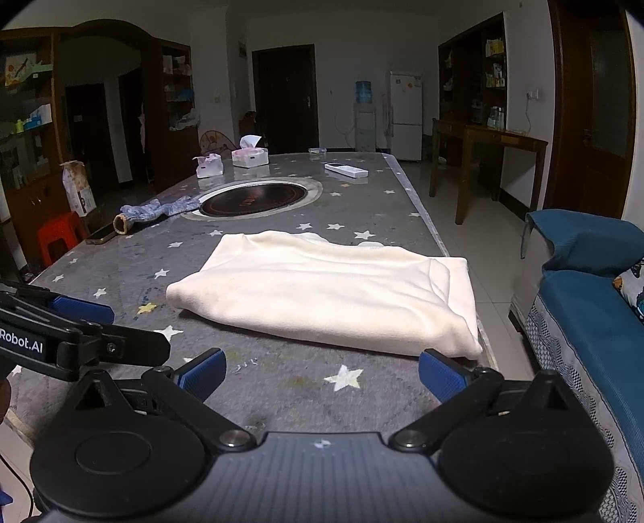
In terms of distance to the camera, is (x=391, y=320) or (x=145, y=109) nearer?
(x=391, y=320)

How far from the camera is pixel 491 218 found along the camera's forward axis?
7.587 feet

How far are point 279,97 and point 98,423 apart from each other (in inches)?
206.58

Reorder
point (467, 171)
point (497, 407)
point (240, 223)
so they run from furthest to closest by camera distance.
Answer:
point (467, 171), point (240, 223), point (497, 407)

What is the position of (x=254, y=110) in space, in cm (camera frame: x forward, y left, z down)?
(438.0, 113.1, -282.8)

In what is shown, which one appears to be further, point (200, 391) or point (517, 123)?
point (517, 123)

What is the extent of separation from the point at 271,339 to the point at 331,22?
5297mm

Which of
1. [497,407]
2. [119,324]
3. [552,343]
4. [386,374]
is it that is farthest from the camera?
[552,343]

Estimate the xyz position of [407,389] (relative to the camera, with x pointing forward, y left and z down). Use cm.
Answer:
(20.1, -6.2, 8.1)

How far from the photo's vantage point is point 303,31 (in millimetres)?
3623

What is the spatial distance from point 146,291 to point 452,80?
479.9 centimetres

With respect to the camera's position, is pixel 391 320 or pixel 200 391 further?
pixel 391 320

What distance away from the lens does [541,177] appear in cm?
186.7

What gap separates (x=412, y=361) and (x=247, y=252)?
21.8 centimetres

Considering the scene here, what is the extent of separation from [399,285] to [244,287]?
0.14 meters

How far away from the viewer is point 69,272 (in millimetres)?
385

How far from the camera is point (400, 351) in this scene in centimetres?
22.0

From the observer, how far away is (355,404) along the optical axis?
0.634ft

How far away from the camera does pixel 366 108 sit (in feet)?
13.90

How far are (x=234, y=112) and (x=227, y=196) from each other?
405.9 centimetres

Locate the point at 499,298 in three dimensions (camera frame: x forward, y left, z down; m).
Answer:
(1.373, -0.934, 0.106)

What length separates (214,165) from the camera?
87.3 centimetres

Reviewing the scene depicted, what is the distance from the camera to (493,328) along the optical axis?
119.7cm
